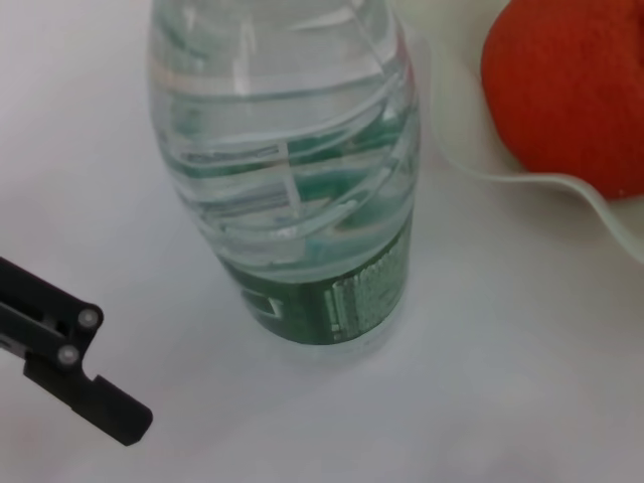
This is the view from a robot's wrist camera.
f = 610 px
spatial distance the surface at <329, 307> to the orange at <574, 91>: 4.3 in
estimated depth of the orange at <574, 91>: 7.8 in
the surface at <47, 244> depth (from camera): 9.9 in
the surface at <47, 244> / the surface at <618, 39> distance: 8.8 in
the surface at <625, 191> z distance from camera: 8.3 in
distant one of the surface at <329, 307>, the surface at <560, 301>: the surface at <560, 301>
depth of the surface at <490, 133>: 9.1 in
